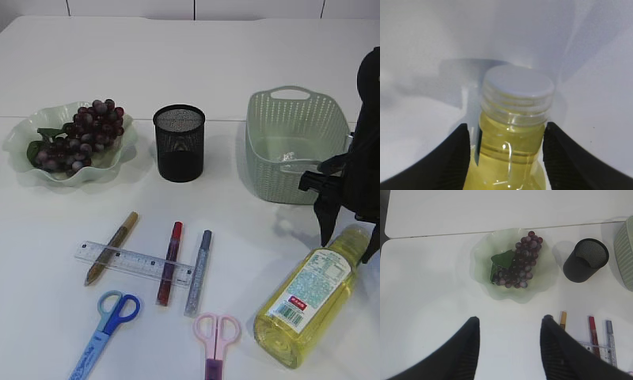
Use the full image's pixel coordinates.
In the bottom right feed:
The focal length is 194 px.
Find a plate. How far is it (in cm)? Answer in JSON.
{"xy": [478, 265], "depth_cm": 52.1}
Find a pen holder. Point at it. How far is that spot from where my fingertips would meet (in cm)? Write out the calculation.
Where the fingertips would meet: at (510, 329), depth ≈ 12.0 cm
Pen holder: at (585, 260), depth ≈ 57.2 cm
Ahead = object depth − fingertip depth = 57.2 − 12.0 = 45.2 cm
Right of the fingertips ≈ 22.9 cm
Down from the fingertips ≈ -8.5 cm
Distance = √(ahead² + right² + down²) = √(45.2² + 22.9² + (-8.5)²) = 51.4 cm
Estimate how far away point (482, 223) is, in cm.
62.5
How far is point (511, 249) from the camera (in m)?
0.577
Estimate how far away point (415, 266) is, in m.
0.569
